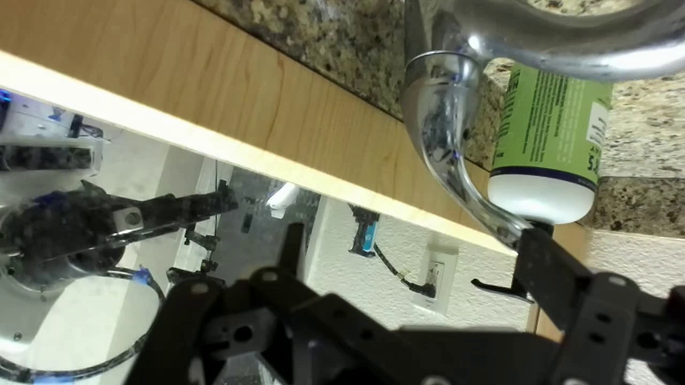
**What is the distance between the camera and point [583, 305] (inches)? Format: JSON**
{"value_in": 3.8}

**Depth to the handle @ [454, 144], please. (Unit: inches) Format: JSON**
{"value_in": 8.3}

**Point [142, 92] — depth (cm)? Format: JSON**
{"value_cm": 17.4}

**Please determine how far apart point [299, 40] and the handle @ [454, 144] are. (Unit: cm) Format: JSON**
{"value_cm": 10.5}

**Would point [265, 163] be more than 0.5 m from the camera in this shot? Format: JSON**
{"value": false}

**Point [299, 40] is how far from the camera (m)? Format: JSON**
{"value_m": 0.225}

